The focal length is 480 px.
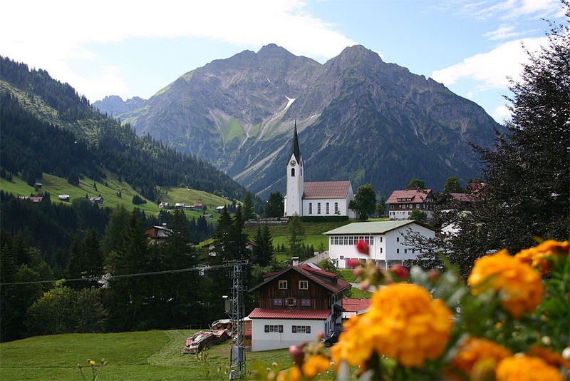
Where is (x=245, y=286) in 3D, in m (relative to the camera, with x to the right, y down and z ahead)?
(-4.76, 11.52, 58.12)

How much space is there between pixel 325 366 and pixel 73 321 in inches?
2220

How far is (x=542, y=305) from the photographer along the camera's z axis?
2.69 m

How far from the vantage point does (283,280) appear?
44938mm

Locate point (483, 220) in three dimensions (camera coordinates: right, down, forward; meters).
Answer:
(7.36, 1.12, 17.94)

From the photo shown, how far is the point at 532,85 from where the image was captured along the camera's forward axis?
56.8ft

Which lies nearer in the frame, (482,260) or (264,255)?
(482,260)

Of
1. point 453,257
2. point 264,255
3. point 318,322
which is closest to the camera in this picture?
point 453,257

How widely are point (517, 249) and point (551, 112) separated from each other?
4.86m

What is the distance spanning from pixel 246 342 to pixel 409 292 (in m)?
43.9

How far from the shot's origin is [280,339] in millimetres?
41875

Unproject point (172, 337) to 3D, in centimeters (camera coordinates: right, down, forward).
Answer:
(-1088, 1420, 4688)

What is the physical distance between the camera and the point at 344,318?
158 feet

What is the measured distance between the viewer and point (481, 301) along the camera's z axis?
7.22 feet

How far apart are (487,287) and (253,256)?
70.9 m

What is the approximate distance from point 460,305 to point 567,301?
0.74 meters

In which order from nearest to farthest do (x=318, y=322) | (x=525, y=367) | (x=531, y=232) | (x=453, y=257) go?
1. (x=525, y=367)
2. (x=531, y=232)
3. (x=453, y=257)
4. (x=318, y=322)

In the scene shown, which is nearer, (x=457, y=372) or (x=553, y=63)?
(x=457, y=372)

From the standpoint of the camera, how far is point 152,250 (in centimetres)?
6172

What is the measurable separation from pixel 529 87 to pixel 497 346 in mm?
18164

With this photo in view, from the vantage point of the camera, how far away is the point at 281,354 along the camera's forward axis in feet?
121

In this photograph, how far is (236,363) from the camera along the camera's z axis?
27.2 m

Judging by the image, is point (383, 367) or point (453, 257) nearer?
point (383, 367)
